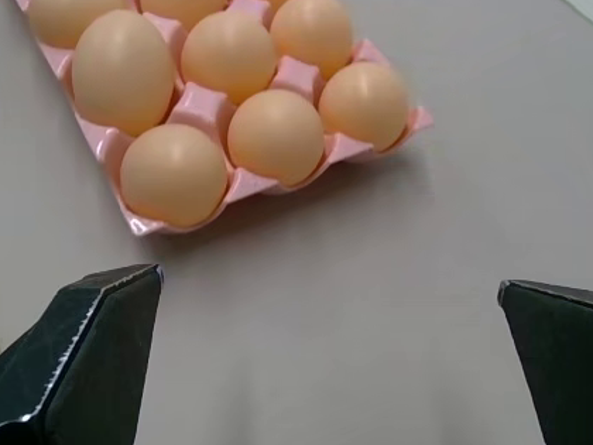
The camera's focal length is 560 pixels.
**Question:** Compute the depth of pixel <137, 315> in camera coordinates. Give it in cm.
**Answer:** Maybe 8.7 cm.

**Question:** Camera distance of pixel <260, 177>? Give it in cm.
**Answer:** Close to 21.6 cm.

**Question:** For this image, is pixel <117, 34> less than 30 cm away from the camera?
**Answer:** yes

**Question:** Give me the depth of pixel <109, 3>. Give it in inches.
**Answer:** Looks like 9.7 in.

